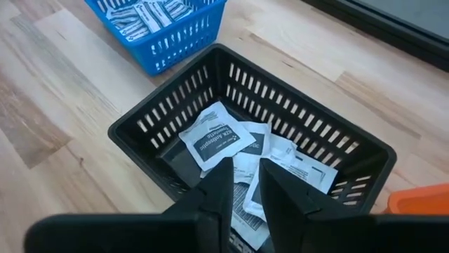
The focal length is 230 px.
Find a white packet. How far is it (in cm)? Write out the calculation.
Position in the image: (217, 136)
Edges: (189, 152), (236, 121)
Size in the image = sqrt((236 - 189)**2 + (152 - 121)**2) = 56 px
Physical size ~ 4.9 cm
Depth = focal length * physical size / size in the image = 230 * 4.9 / 56 = 20.1 cm
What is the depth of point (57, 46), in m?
0.264
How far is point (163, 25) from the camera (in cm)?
25.2
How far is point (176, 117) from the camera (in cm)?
19.3
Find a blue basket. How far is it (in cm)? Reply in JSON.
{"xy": [165, 46], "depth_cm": 21.4}
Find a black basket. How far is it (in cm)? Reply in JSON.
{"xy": [220, 77], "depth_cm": 20.4}
